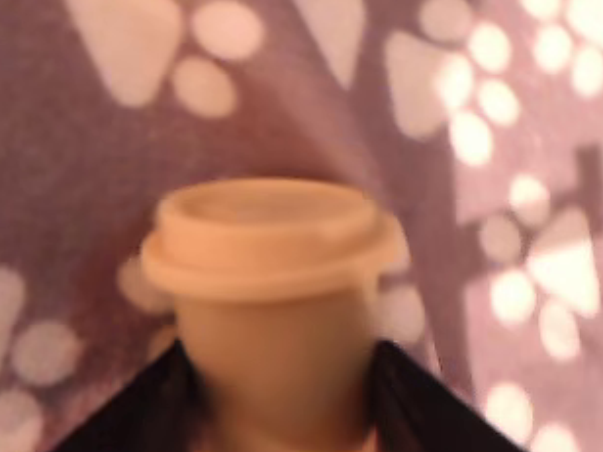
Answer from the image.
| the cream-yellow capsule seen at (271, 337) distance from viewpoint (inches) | 4.6 |
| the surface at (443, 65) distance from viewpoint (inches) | 6.7 |
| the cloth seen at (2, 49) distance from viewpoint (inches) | 5.0 |
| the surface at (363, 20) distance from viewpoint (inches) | 6.4 |
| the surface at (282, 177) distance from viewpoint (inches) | 5.9 |
